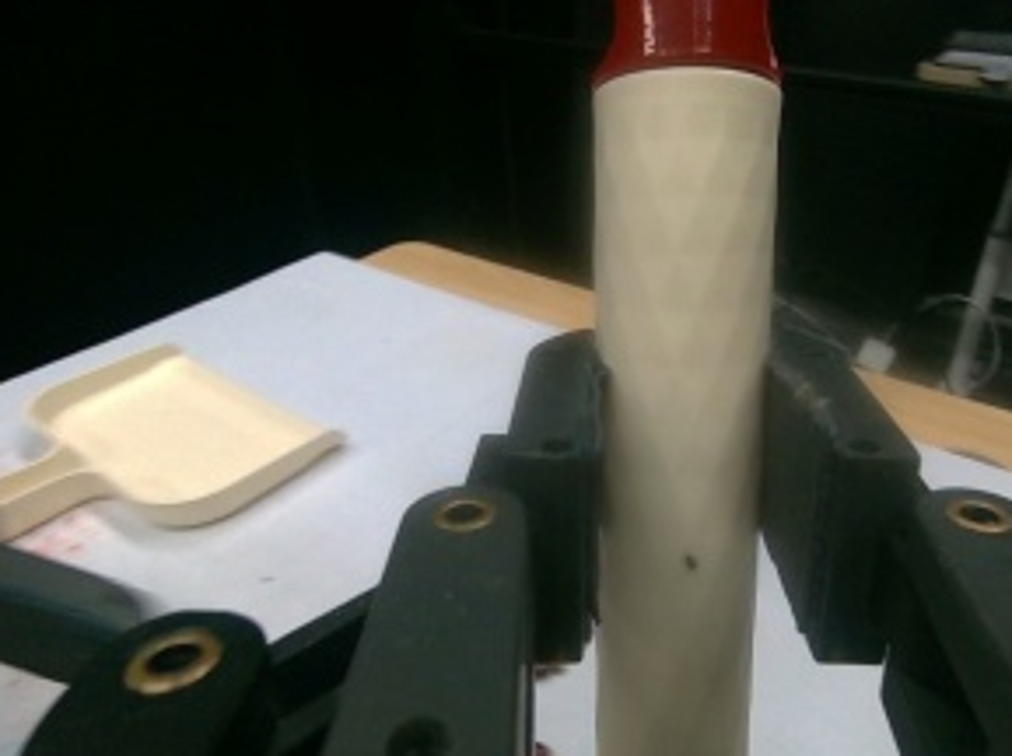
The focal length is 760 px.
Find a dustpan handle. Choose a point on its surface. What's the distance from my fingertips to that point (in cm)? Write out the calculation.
Where the fingertips would meet: pixel (675, 418), depth ≈ 11.2 cm
Dustpan handle: pixel (26, 498), depth ≈ 36.8 cm
Forward = object depth - fingertip depth = 36.8 - 11.2 = 25.6 cm
Right of the fingertips ≈ -29.5 cm
Down from the fingertips ≈ 5.4 cm
Distance = √(forward² + right² + down²) = √(25.6² + (-29.5)² + 5.4²) = 39.4 cm
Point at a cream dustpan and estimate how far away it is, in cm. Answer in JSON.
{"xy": [176, 442], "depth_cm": 43.3}
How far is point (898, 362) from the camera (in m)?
1.725
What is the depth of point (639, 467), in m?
0.093
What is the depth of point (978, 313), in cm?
162.2
